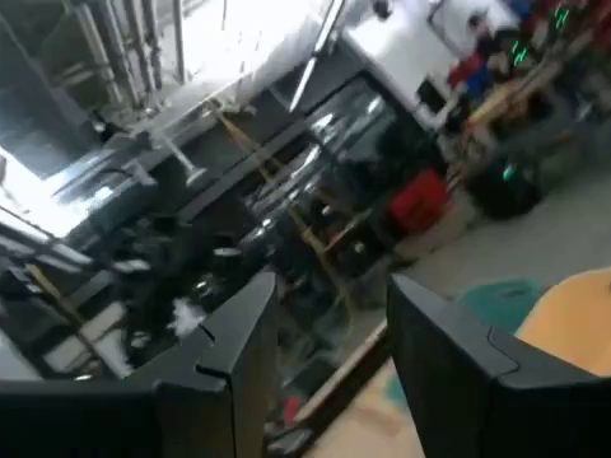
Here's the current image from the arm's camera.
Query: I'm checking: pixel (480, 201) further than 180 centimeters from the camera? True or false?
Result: true
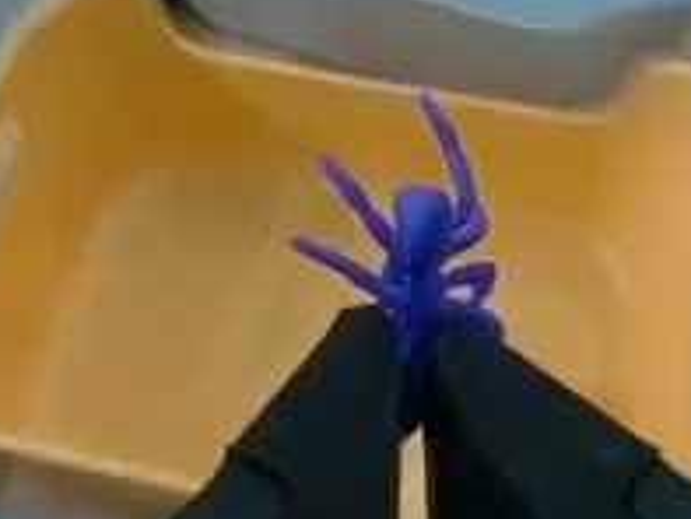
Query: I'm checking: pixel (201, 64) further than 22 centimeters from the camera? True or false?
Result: true
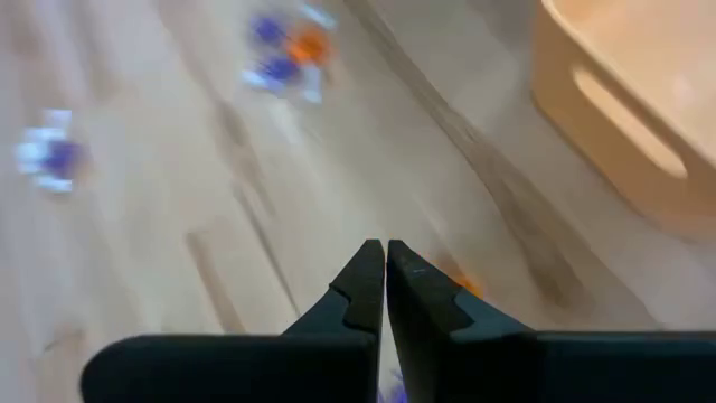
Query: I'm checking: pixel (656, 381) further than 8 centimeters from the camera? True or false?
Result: false
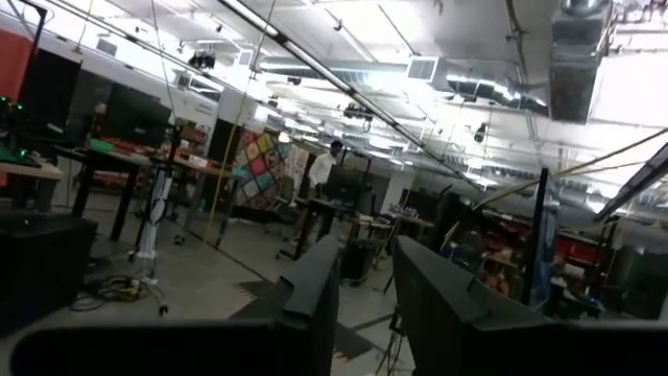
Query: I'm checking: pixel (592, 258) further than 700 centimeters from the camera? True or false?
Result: false
